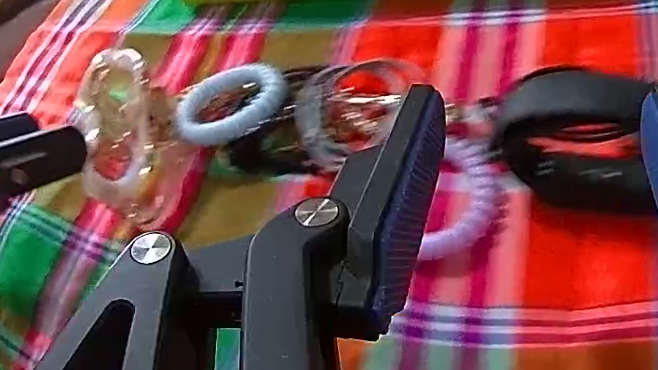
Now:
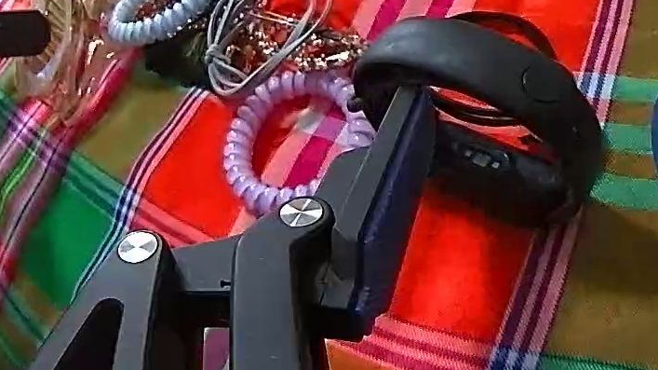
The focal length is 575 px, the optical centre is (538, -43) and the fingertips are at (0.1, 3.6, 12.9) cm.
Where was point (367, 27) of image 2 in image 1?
[448, 95]
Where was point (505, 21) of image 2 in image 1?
[570, 70]
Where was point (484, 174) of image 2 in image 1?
[599, 184]
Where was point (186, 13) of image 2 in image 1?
[268, 106]
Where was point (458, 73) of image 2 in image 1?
[592, 111]
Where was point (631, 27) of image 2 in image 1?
out of view
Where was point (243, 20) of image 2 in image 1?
[331, 105]
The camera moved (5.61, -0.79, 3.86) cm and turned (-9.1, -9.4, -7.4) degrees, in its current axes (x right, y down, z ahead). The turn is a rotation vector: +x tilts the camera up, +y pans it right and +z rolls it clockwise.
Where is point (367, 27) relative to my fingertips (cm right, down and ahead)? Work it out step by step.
Match in image 1: (448, 95)
Lens distortion: small
Corrected for the turn = (448, 95) rotated by (9.1, 9.4, 7.4) degrees = (533, -6)
Disparity in x = 533 − 367 = 166 px
Pixels from centre = 533 − 538 = -5 px
Depth = (focal length × move right − pixels from centre × move ahead) ÷ disparity = (575 × 5.61 − (-5) × 3.86) ÷ 166 = (3225.75 − (-19.3)) ÷ 166 = 3245.05 ÷ 166 = 19.5 cm
Right of the camera ≈ -6.1 cm
Down from the camera ≈ 2.5 cm
Offset = (right, down, depth) − fingertips = (-6.1, 2.5, 19.5) − (0.1, 3.6, 12.9) = (-6.2, -1.1, 6.6) cm
Between the fingers? no
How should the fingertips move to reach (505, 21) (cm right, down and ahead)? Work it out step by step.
Match in image 1: (570, 70)
Lens distortion: small
Corrected for the turn = (570, 70) rotated by (9.1, 9.4, 7.4) degrees = (656, -12)
Disparity in x = 656 − 505 = 151 px
Pixels from centre = 656 − 538 = 118 px
Depth = (focal length × move right − pixels from centre × move ahead) ÷ disparity = (575 × 5.61 − 118 × 3.86) ÷ 151 = (3225.75 − 455.48) ÷ 151 = 2770.27 ÷ 151 = 18.3 cm
Right of the camera = (x − centre x) × depth ÷ focal length = (505 − 538) × 18.3 ÷ 575 = -1.1 cm
Down from the camera = (y − centre y) × depth ÷ focal length = (21 − (-43)) × 18.3 ÷ 575 = 2.0 cm
Offset = (right, down, depth) − fingertips = (-1.1, 2.0, 18.3) − (0.1, 3.6, 12.9) = (-1.2, -1.6, 5.4) cm
Between the fingers? no
